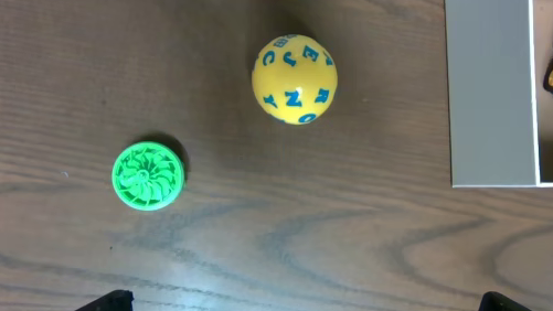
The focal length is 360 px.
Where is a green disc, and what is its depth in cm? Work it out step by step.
Location: (147, 172)
Edge pixels: (112, 176), (183, 176)
Span in pixels = 183 - 112 = 71 px
Real span ≈ 5.2 cm
Depth = focal length · real span / span in pixels = 360 · 5.2 / 71 = 26.4 cm
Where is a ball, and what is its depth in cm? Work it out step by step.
Location: (294, 74)
Edge pixels: (275, 117), (314, 40)
Span in pixels = √((314 - 275)² + (117 - 40)²) = 86 px
Real span ≈ 6.1 cm
Depth = focal length · real span / span in pixels = 360 · 6.1 / 86 = 25.5 cm
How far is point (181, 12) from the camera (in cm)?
29.6
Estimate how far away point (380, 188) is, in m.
0.324
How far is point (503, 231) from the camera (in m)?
0.345
